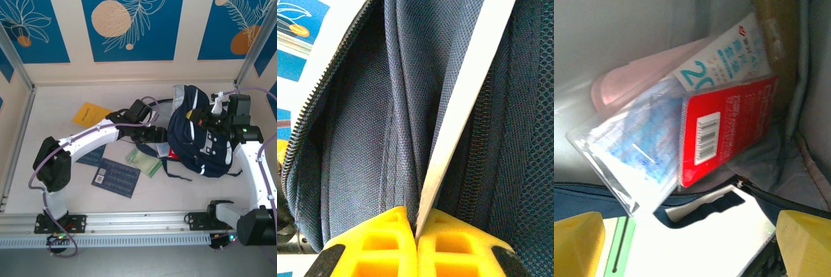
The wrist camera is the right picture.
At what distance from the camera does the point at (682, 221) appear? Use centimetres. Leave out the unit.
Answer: 25.8
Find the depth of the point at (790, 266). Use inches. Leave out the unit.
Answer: 3.3
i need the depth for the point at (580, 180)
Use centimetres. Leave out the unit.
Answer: 18.4
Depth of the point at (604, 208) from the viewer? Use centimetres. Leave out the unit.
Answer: 18.8
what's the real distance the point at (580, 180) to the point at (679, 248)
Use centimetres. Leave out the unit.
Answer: 14.9
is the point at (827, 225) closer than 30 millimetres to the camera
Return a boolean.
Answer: false
